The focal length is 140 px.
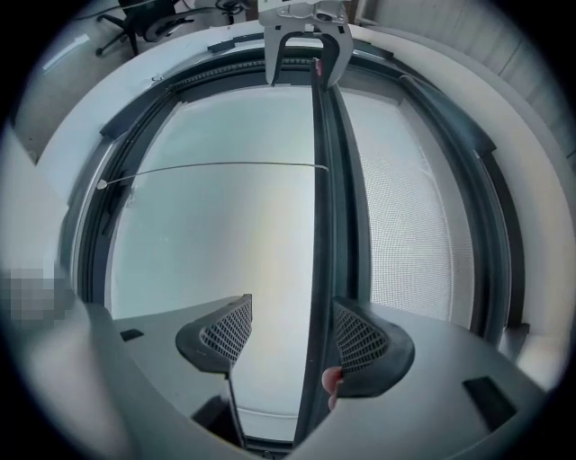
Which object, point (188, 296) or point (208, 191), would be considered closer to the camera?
point (188, 296)

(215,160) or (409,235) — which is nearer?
(409,235)

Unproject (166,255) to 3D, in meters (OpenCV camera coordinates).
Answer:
(-0.212, 0.042, 0.182)

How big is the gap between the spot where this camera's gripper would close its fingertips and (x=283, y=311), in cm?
7.8

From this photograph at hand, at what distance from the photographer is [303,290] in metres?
0.17

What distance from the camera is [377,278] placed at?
17.1 cm

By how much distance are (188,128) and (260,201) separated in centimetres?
32.1

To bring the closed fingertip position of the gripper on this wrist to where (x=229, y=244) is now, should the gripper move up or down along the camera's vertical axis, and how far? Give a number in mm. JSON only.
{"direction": "up", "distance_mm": 33}

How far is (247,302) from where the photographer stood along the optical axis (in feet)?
0.32

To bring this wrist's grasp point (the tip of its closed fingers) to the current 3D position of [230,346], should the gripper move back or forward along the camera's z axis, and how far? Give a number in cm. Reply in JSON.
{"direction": "back", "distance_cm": 3.2}

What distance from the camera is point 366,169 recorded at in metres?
0.21

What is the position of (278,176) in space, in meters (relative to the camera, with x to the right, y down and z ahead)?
(-0.019, -0.089, 0.210)

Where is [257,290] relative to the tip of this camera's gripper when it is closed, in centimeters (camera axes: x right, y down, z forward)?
(-3.6, 2.7, 6.4)

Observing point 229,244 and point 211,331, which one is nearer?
point 211,331

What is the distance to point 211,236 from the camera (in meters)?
0.19

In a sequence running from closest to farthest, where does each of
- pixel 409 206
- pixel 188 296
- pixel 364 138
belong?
pixel 188 296 < pixel 409 206 < pixel 364 138

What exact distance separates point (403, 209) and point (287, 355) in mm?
294

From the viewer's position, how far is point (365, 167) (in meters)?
0.21

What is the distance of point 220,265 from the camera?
0.18 metres

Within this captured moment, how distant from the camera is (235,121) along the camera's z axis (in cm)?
25.0

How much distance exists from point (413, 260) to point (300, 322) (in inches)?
7.95

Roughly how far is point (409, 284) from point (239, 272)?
260 mm

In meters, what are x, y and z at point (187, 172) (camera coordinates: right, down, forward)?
(-0.203, -0.115, 0.219)

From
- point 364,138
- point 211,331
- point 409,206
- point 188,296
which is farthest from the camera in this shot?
point 364,138

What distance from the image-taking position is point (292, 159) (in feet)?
0.72

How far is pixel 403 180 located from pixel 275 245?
0.27m

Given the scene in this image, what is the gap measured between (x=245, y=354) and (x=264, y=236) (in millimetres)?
175
